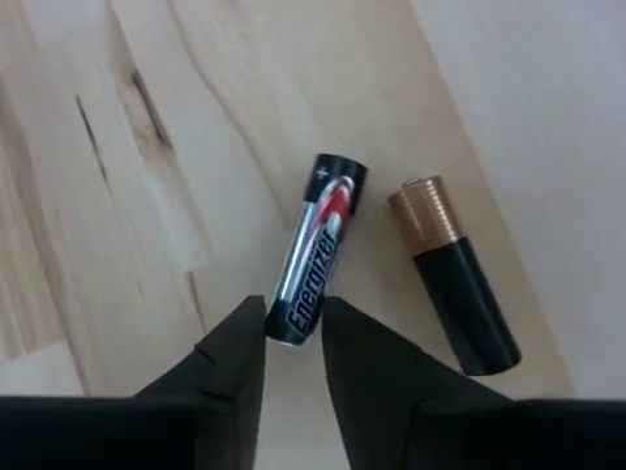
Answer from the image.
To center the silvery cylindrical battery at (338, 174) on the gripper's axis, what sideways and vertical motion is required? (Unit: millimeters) 11 to the right, 35 up
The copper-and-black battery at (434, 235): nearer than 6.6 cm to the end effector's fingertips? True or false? true
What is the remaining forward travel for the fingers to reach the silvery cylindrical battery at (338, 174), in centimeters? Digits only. 0.8
